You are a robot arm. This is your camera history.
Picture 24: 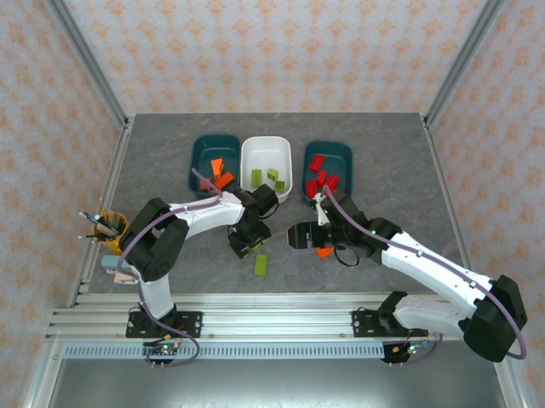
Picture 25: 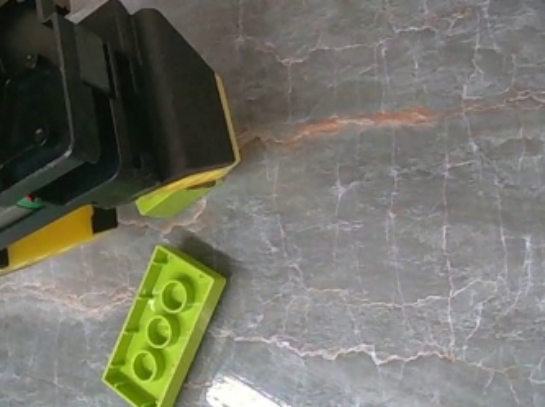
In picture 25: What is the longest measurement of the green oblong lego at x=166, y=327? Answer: roughly 0.066 metres
